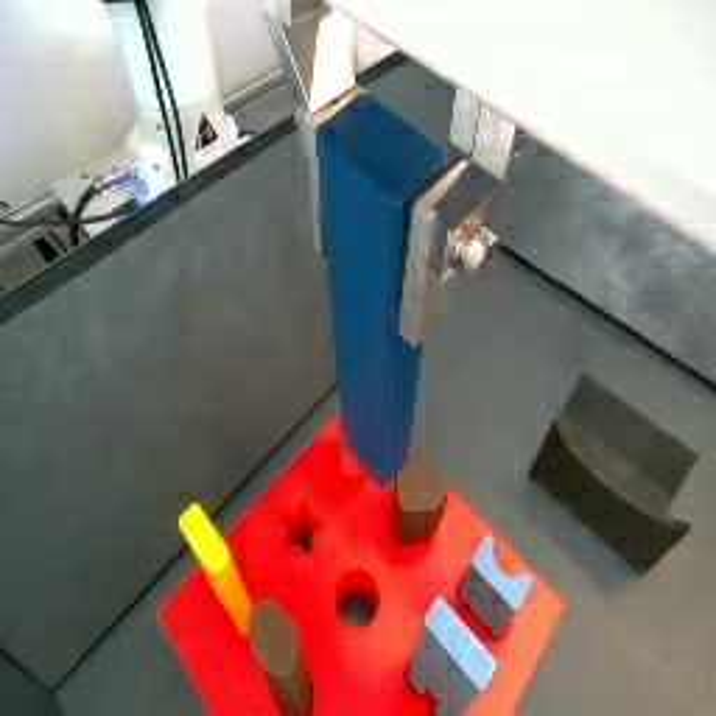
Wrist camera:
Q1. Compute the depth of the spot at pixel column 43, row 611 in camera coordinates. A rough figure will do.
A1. ~35 centimetres

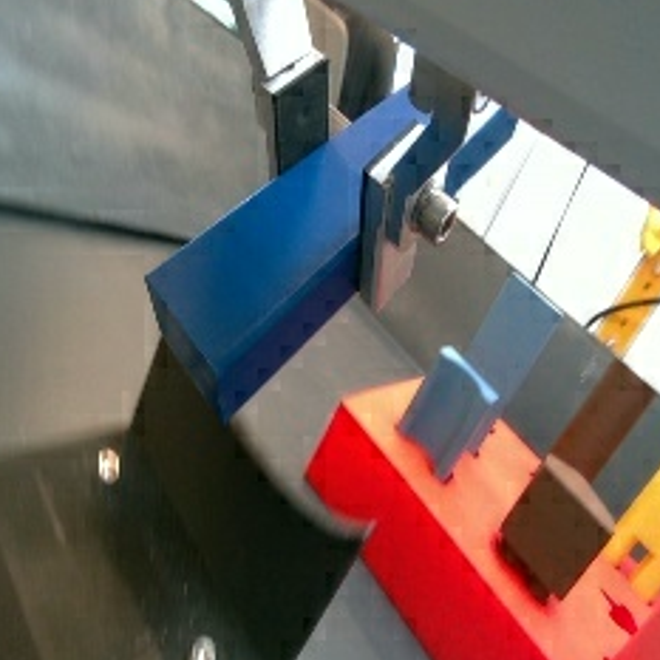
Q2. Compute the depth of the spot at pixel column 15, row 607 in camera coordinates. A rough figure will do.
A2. ~14 centimetres

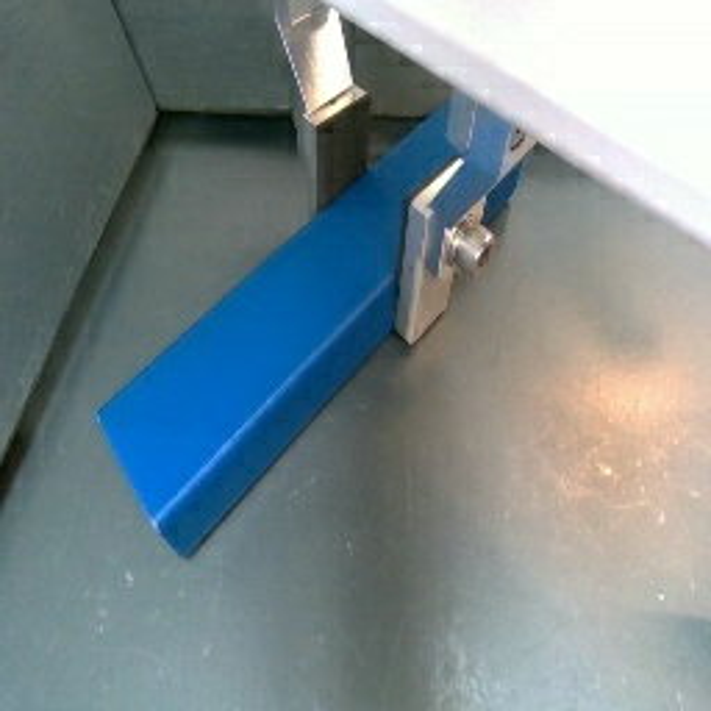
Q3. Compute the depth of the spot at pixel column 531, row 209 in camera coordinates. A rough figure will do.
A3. ~17 centimetres

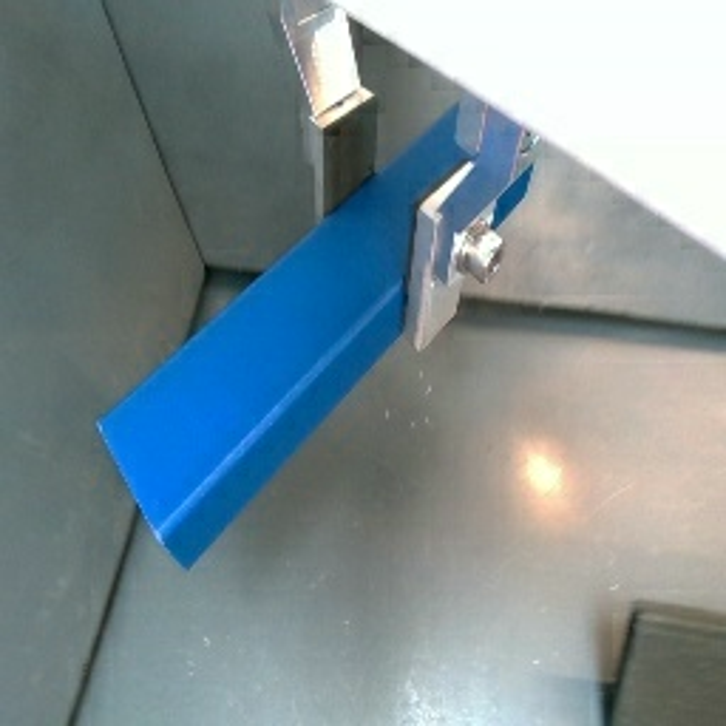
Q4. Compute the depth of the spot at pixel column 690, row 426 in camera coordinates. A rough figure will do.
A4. ~22 centimetres

